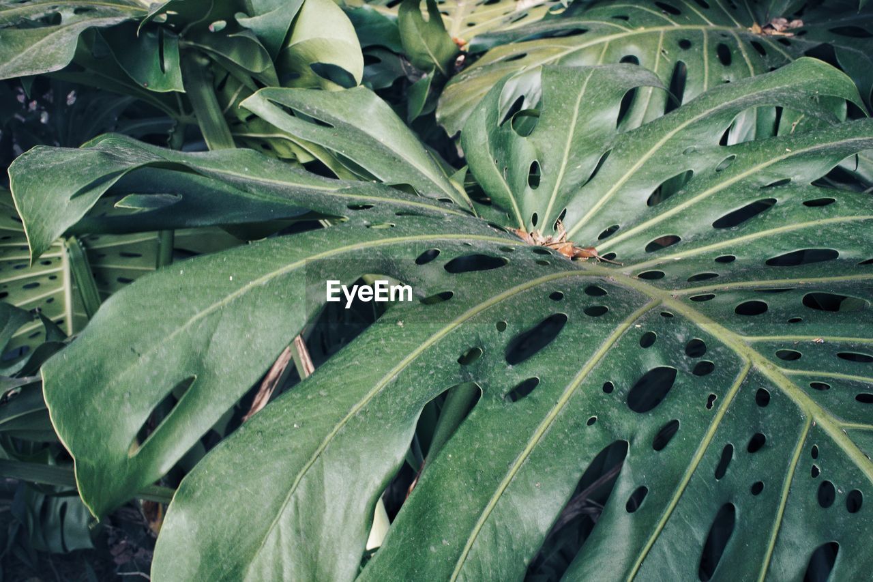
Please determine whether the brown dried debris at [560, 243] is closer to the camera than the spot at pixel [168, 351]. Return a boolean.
false
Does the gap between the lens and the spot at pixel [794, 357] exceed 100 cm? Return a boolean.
false
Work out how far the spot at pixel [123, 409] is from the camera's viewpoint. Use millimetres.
524
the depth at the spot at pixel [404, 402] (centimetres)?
56.3
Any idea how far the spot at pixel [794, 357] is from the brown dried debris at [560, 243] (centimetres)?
18.7
